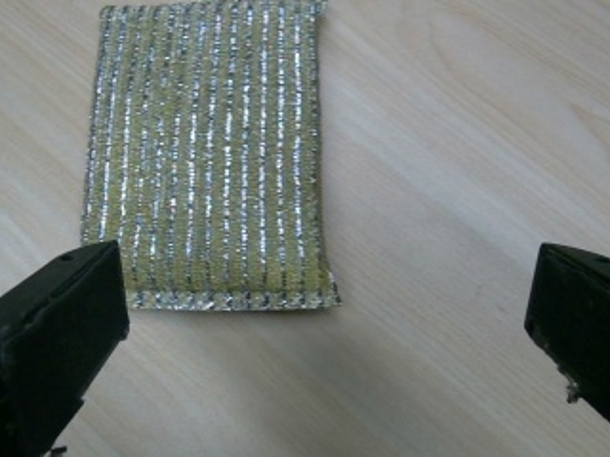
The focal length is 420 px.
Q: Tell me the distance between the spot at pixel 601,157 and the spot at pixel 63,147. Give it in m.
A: 0.216 m.
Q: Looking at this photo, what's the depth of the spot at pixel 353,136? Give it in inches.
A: 6.6 in.
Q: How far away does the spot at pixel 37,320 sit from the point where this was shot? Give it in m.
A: 0.060 m.
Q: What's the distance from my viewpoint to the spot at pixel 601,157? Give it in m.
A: 0.168 m.
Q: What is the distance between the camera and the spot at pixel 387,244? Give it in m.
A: 0.157 m.
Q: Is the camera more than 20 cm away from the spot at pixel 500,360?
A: No.
